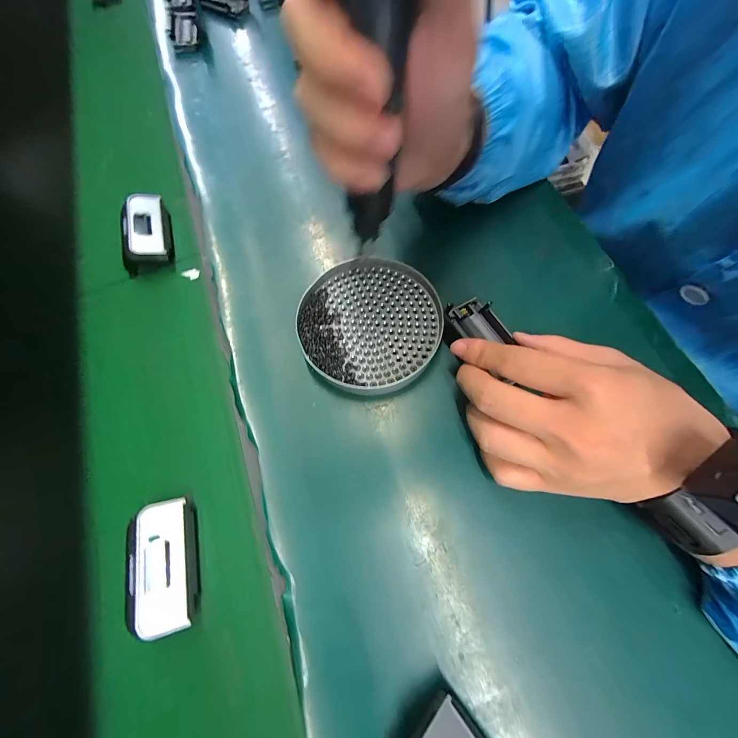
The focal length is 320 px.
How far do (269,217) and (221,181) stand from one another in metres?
0.065

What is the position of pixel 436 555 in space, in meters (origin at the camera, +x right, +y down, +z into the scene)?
(0.044, 0.124, 0.211)

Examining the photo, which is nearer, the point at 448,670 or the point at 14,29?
the point at 448,670

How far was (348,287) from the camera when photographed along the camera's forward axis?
27.5 cm

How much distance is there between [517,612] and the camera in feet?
0.656

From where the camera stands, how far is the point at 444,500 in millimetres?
222

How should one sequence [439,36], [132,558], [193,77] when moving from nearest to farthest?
[439,36] < [132,558] < [193,77]

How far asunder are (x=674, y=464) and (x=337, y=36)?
0.260m

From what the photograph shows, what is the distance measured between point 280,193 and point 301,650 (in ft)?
1.251

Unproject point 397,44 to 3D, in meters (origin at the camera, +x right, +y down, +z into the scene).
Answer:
(0.013, -0.149, 0.146)

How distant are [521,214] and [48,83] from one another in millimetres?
1169

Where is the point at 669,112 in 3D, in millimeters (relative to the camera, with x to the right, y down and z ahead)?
(222, -189, 235)

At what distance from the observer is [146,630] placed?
0.191 m

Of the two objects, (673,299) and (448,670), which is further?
(673,299)

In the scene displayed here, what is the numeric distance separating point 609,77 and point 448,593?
393mm

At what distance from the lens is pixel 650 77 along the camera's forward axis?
239mm

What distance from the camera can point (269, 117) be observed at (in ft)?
1.216

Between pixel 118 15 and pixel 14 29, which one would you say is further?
pixel 14 29

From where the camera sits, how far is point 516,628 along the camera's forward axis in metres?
0.197

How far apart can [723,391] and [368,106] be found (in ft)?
1.122

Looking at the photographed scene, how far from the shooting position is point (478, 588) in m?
0.202

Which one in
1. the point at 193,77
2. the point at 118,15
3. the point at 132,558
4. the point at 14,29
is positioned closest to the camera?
the point at 132,558

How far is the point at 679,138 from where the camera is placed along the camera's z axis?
0.761ft
